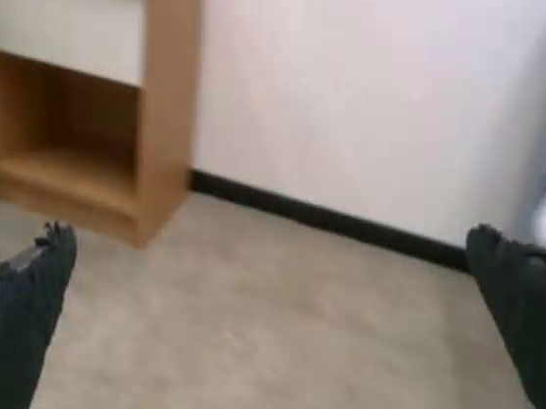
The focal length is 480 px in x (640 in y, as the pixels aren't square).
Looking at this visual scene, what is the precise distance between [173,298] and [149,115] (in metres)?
0.293

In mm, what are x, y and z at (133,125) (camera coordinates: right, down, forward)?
(-382, -160, 1297)

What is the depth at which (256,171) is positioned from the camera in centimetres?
129.8

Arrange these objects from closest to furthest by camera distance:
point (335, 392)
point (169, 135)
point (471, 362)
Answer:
1. point (335, 392)
2. point (471, 362)
3. point (169, 135)

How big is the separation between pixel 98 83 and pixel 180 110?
0.284m

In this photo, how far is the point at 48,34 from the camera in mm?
970

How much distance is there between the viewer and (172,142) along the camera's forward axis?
1.152 meters

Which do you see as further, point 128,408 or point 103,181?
point 103,181

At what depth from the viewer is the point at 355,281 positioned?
1118 mm

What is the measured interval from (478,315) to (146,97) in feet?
2.667

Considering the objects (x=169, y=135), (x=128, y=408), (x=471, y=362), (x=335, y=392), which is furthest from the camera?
(x=169, y=135)

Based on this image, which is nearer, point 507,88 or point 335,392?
point 335,392

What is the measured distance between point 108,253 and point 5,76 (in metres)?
0.404

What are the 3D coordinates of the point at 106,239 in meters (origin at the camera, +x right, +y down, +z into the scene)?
(-0.374, 0.061, 1.053)

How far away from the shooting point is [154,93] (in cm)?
100.9

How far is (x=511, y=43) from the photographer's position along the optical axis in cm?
112.2

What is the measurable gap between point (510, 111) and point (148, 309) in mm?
880

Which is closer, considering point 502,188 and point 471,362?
point 471,362

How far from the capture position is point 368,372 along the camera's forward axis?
878 mm

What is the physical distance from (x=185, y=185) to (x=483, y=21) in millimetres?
769

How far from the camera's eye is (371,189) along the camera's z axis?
4.107 feet

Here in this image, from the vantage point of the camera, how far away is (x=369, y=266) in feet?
3.870

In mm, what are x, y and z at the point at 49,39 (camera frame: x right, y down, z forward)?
(-461, -255, 973)
